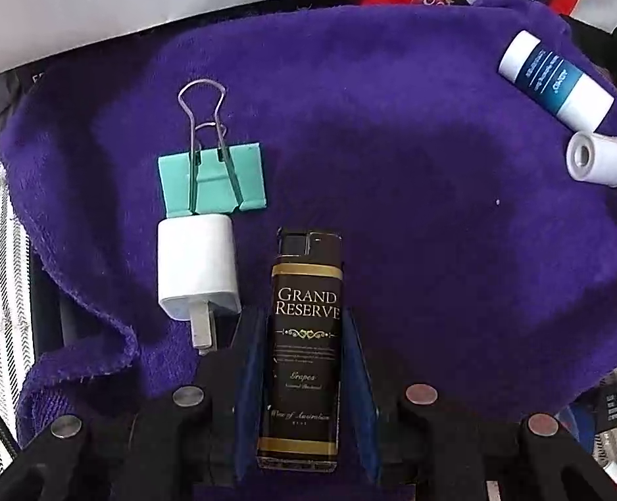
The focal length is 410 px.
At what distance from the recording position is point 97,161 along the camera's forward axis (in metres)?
0.157

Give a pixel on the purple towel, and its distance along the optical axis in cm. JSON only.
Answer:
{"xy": [375, 167], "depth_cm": 18.0}

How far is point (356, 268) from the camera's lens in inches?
6.17

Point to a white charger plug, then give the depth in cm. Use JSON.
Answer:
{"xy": [198, 273], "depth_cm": 12.3}

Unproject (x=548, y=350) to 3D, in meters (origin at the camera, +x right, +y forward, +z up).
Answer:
(0.102, 0.147, -0.044)

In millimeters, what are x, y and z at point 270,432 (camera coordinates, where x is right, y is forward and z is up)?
(-10, 104, -51)

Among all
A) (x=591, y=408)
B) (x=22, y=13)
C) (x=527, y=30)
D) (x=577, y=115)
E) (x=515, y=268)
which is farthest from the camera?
(x=527, y=30)

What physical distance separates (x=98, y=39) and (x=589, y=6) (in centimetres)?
39.2

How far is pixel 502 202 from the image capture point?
179mm

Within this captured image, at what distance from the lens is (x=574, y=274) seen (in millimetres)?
165

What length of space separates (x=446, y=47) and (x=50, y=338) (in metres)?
0.252

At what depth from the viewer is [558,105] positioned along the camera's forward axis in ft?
0.661

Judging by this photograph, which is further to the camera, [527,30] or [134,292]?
[527,30]

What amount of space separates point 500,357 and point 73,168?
18.7 cm

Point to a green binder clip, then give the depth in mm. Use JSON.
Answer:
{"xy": [214, 181], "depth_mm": 154}

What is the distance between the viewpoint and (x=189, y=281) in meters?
0.121

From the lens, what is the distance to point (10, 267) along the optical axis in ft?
0.481

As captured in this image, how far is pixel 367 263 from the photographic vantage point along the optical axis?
0.158 m

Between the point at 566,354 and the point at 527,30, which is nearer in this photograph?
the point at 566,354
